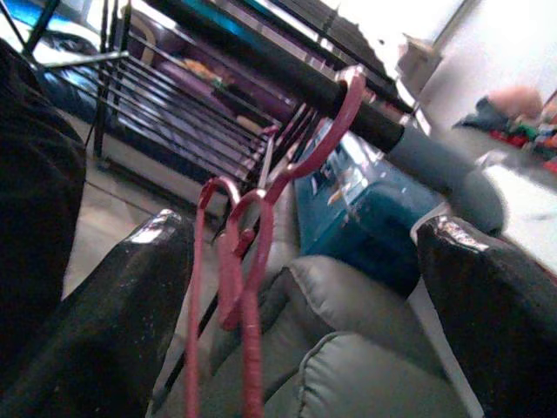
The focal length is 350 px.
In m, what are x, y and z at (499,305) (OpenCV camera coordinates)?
(0.042, 0.019, 0.068)

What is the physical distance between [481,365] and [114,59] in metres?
1.052

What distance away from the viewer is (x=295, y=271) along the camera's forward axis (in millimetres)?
635

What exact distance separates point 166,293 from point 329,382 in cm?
38.6

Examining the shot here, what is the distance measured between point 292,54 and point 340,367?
379 mm

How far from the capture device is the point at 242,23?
0.510 ft

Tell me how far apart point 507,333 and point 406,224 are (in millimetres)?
645

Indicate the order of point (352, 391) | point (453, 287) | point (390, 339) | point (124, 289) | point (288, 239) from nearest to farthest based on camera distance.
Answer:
1. point (124, 289)
2. point (453, 287)
3. point (352, 391)
4. point (390, 339)
5. point (288, 239)

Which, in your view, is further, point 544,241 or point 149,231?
point 544,241

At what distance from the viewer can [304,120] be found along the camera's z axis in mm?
897

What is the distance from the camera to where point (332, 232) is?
709 millimetres

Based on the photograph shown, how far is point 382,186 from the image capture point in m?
0.697

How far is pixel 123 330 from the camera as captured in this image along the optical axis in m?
0.062

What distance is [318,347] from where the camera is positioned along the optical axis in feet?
1.524

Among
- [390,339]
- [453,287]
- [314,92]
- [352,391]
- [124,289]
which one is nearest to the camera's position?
[124,289]

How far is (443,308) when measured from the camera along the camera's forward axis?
90 millimetres

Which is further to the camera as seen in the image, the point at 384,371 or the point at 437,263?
the point at 384,371

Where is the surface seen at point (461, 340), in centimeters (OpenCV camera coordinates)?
(4.2, 3.2, 8.2)

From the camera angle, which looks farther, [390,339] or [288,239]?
[288,239]

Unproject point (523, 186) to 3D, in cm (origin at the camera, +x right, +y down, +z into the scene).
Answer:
(38.5, -3.0, 56.2)

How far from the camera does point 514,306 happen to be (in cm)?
6.4

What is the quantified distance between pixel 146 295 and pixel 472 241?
0.069 metres

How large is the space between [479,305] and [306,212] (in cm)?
77.5
